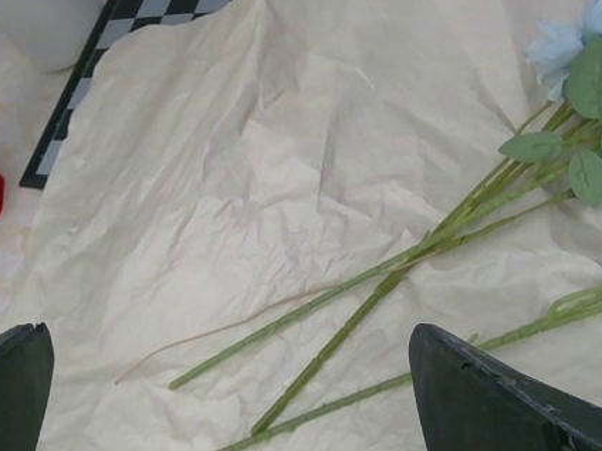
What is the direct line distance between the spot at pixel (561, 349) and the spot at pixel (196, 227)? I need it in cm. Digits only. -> 24.5
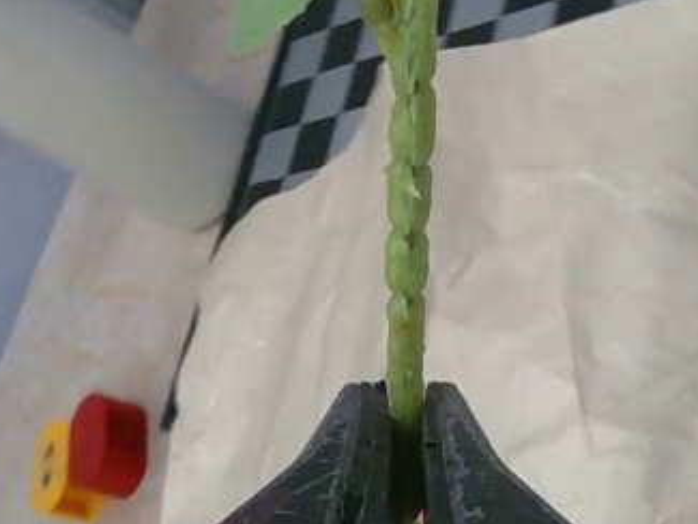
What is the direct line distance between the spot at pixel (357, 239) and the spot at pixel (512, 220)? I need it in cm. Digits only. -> 9.1
